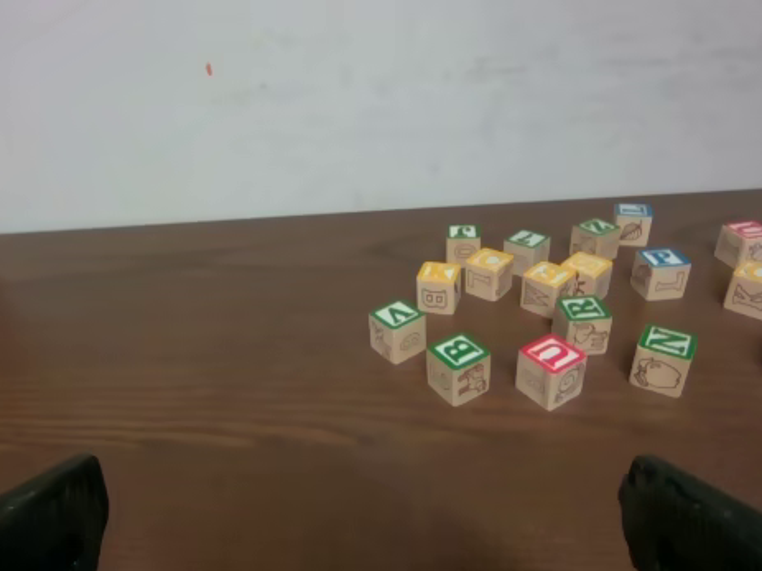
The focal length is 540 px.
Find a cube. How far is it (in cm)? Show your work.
Location: (397, 320)
Edge pixels: (396, 301), (400, 360)
Size in the image = √((400 - 396)² + (360 - 301)²) = 59 px
Real size ≈ 4.3 cm
Distance = focal length · real size / size in the image = 540 · 4.3 / 59 = 39.4 cm
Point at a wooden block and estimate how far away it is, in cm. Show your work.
Location: (664, 354)
Edge pixels: (654, 390), (671, 330)
Size in the image = √((671 - 654)² + (390 - 330)²) = 62 px
Real size ≈ 3.9 cm
Distance = focal length · real size / size in the image = 540 · 3.9 / 62 = 34.0 cm
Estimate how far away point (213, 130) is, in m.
0.583
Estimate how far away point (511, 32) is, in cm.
51.8
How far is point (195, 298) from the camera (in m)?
0.484
